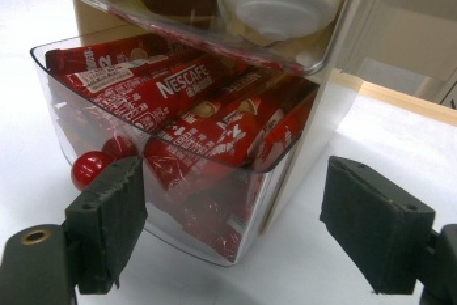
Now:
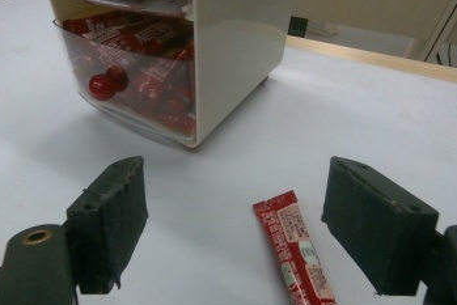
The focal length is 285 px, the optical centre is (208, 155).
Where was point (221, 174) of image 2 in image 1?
[288, 279]
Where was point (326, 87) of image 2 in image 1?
[397, 147]
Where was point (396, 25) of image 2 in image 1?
[415, 62]
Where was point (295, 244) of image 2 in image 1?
out of view
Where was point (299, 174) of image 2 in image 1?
hidden
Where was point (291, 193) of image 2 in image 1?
out of view
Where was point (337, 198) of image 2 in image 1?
on the gripper
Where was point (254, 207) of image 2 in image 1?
out of view
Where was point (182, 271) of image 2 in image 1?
out of view
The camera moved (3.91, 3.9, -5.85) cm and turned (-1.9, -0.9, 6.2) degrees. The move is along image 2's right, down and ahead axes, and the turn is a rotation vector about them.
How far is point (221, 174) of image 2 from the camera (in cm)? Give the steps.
Same point in image 1: (288, 279)
Lens distortion: small
With the camera's turn undone = (288, 279) rotated by (1.9, 0.9, -6.2) degrees = (304, 259)
Disparity in y = 259 − 174 = 85 px
Pixels from centre = 259 − 155 = 104 px
Depth = (focal length × move down − pixels from centre × move ahead) / disparity = (285 × 3.9 − 104 × (-5.85)) / 85 = (1111.5 − (-608.4)) / 85 = 1719.9 / 85 = 20.2 cm
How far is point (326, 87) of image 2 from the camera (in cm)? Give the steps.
Same point in image 1: (397, 147)
Lens distortion: small
With the camera's turn undone = (397, 147) rotated by (1.9, 0.9, -6.2) degrees = (402, 117)
Disparity in x = 402 − 326 = 76 px
Pixels from centre = 402 − 208 = 194 px
Depth = (focal length × move right − pixels from centre × move ahead) / disparity = (285 × 3.91 − 194 × (-5.85)) / 76 = (1114.35 − (-1134.9)) / 76 = 2249.25 / 76 = 29.6 cm
